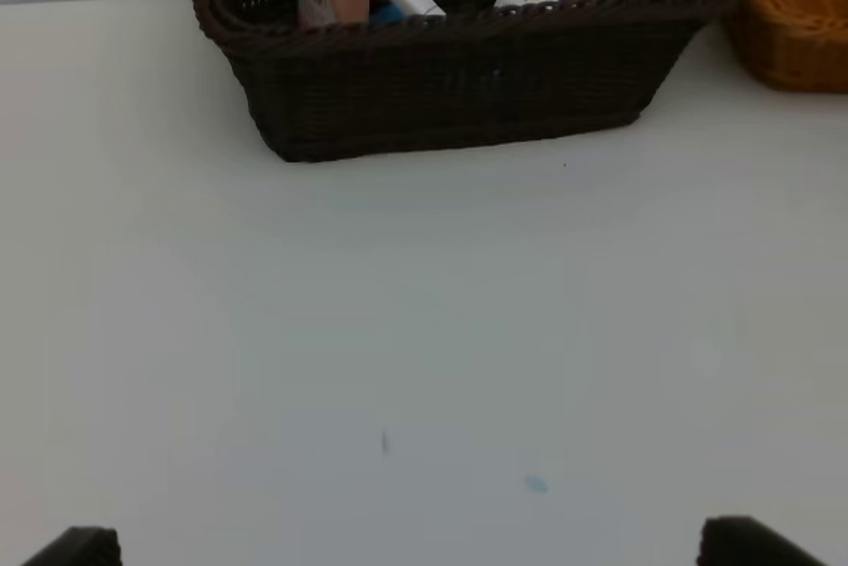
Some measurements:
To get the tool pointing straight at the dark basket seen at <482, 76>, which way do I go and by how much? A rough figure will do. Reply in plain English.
The move is 50 millimeters right and 16 millimeters up.
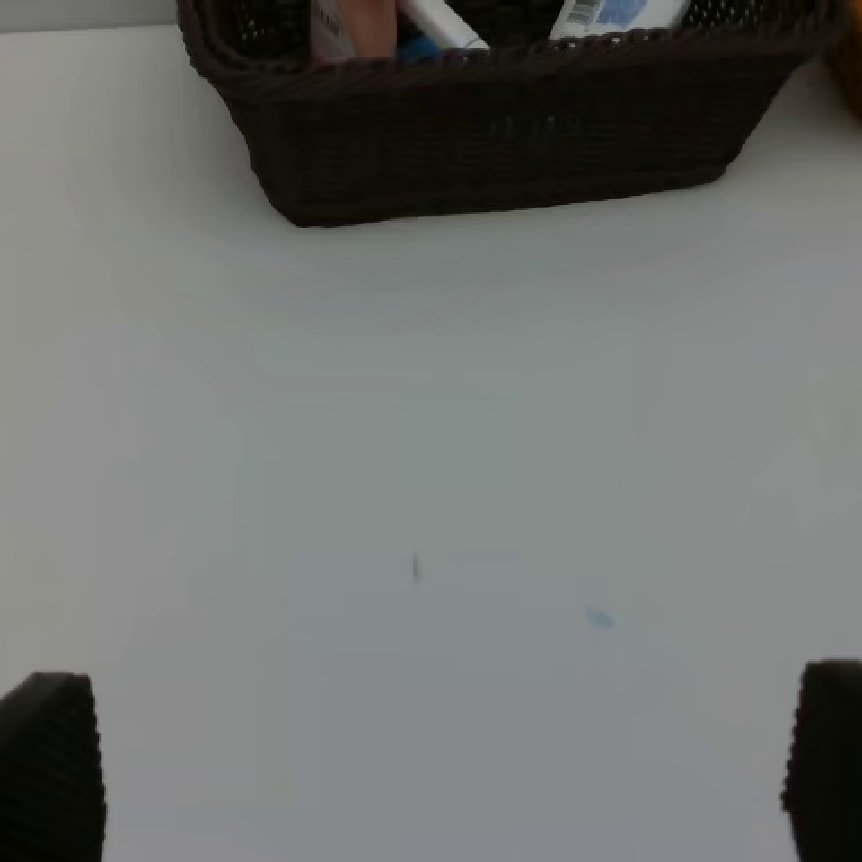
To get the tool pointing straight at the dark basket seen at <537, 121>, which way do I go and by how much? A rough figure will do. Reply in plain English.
The move is 51 millimeters right and 18 millimeters up.
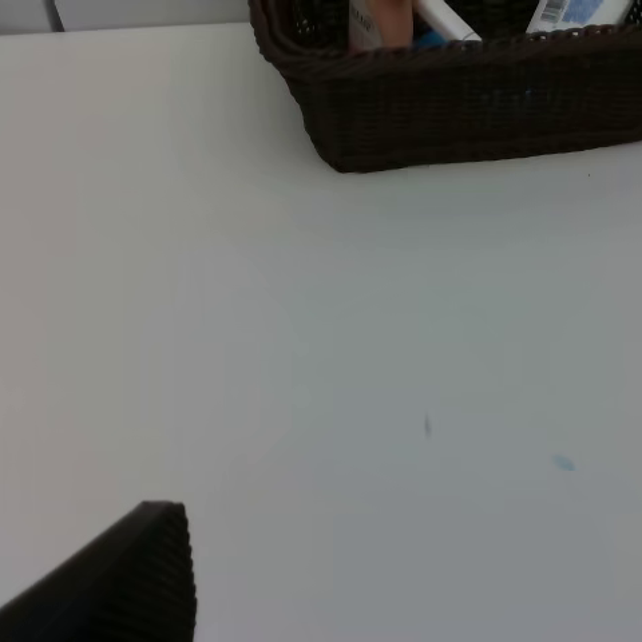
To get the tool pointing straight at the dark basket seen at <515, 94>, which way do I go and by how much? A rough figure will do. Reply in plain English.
The move is 50 millimeters right and 15 millimeters up.
